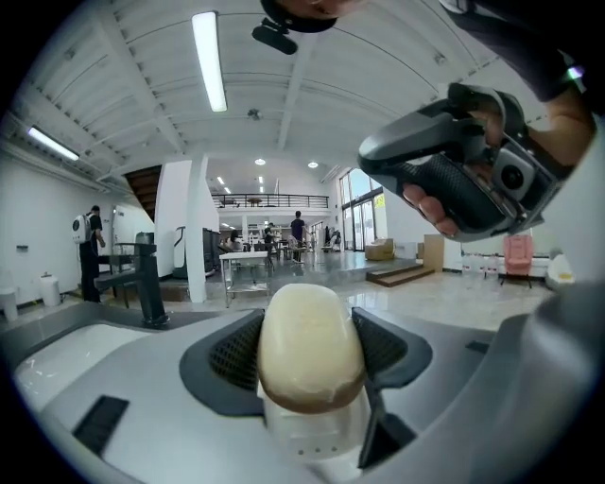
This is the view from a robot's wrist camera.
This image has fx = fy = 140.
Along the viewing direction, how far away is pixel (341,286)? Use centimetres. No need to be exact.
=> Around 276 cm.
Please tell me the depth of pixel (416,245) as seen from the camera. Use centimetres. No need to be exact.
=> Around 354 cm.
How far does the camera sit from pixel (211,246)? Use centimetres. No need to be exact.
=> Around 291 cm.
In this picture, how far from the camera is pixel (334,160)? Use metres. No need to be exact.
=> Around 2.77 m.
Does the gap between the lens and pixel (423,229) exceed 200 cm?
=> Yes.
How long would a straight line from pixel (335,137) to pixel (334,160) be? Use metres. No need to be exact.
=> Around 0.51 m.
